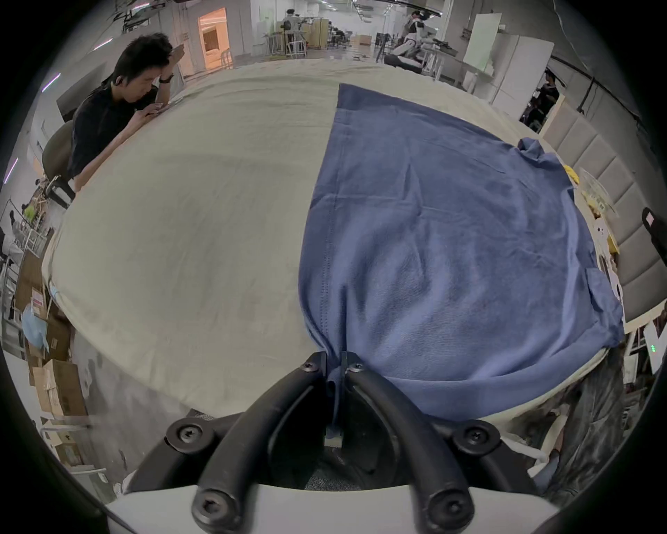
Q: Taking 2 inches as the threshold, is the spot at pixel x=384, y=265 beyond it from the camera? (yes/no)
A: yes
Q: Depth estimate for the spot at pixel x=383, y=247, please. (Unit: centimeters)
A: 14.3 centimeters.
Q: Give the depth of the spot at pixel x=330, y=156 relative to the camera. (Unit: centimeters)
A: Looks like 18.5 centimeters.
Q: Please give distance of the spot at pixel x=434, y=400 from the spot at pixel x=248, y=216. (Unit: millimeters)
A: My estimate is 198 millimeters.
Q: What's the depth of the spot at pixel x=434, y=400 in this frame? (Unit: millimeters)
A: Looks like 106 millimeters.
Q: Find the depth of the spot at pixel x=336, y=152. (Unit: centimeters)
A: It's about 18.9 centimeters away.
